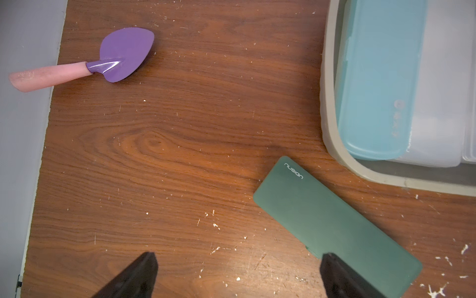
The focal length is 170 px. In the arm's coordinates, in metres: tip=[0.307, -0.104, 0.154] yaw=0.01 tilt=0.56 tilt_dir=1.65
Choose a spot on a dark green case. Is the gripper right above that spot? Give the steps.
Dark green case: pixel (335, 224)
Spot straight below the gripper: (242, 205)
Offset right in the picture ≈ 0.112 m
Offset up in the picture ≈ -0.015 m
Picture right, in the arm's axes = (cos(yaw), sin(yaw)) = (cos(0.01), sin(0.01)) = (1.000, 0.010)
Picture up, in the arm's axes = (-sin(yaw), cos(yaw)) = (-0.010, 1.000)
Move = offset right × picture right + offset up × picture up = 0.112 × (1.000, 0.010) + (-0.015) × (-0.010, 1.000) = (0.112, -0.014) m
Target = tip + move = (0.307, -0.104) + (0.112, -0.014) = (0.419, -0.118) m
Distance to move = √(0.112² + (-0.014)²) = 0.113 m
Lined up (within 0.02 m)? 0.113 ≥ 0.02, so no
